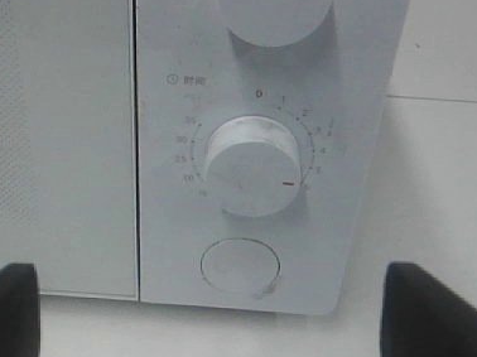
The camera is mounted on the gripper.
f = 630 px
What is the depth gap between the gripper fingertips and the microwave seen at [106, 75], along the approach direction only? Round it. Approx. 13cm.
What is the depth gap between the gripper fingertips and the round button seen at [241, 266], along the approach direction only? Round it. Approx. 15cm.
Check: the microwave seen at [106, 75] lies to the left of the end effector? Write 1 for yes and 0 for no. 1
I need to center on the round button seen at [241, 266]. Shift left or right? Right.
